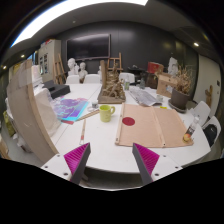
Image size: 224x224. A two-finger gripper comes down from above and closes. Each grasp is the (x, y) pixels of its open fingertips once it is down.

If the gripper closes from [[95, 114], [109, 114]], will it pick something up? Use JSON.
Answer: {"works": false, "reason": "slips"}

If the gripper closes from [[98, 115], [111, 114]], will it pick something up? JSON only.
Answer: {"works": false, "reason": "slips"}

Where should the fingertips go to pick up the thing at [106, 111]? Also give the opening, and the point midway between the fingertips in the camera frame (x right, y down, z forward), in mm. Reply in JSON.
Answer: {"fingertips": [[98, 114], [112, 113]], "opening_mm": 90, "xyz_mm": [-46, 14, 567]}

